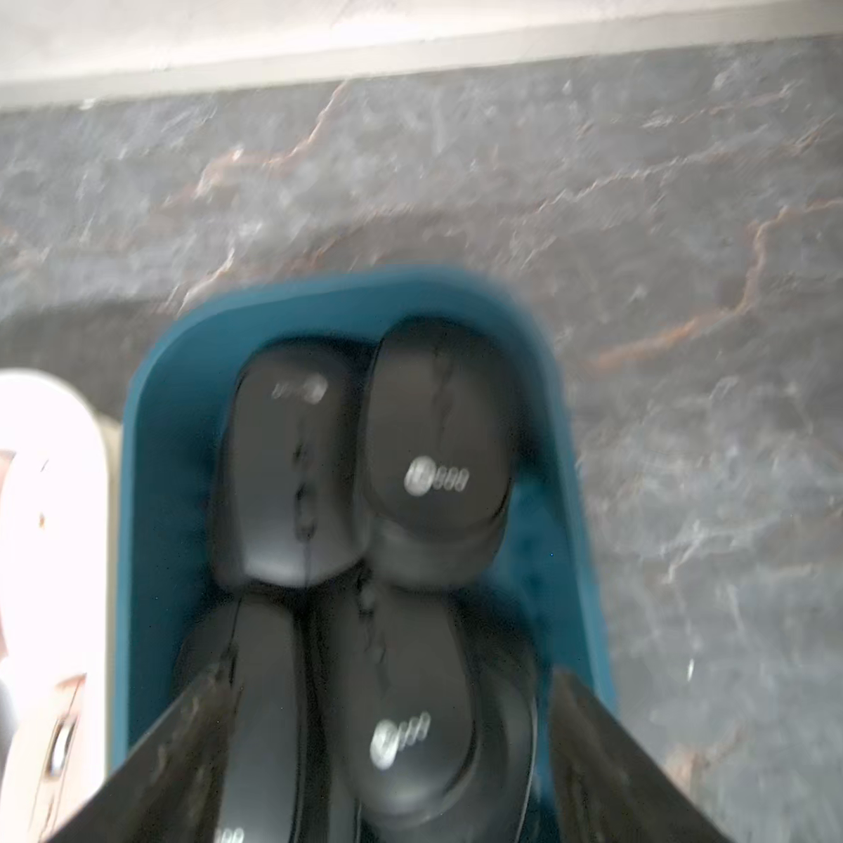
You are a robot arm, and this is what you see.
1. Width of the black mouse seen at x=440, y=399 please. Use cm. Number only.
5.6
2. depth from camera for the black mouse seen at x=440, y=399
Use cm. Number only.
17.4
